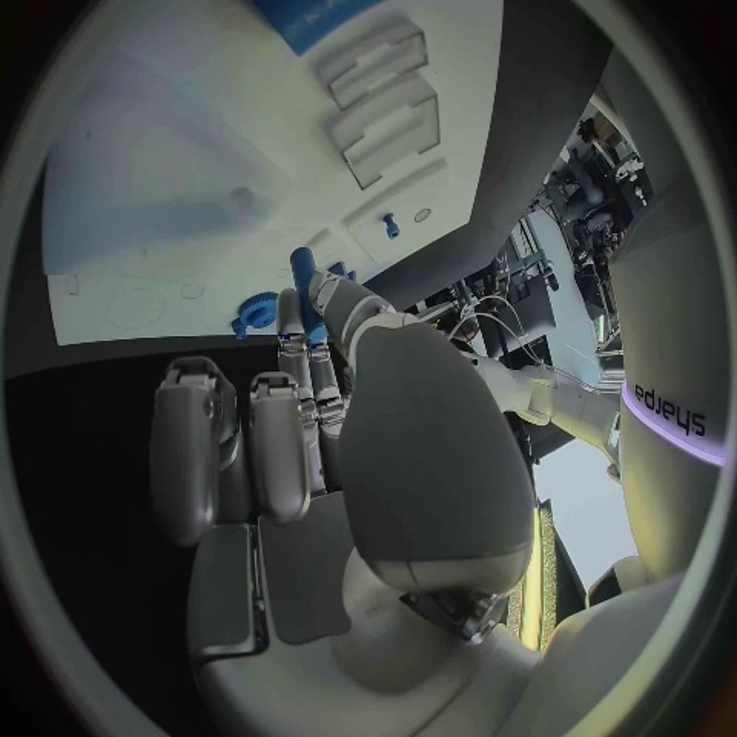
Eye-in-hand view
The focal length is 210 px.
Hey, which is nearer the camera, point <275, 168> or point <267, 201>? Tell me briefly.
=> Looks like point <275, 168>.
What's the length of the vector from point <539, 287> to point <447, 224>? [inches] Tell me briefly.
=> Around 54.8 in, point to point.
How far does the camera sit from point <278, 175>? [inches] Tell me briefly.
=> Close to 4.5 in.
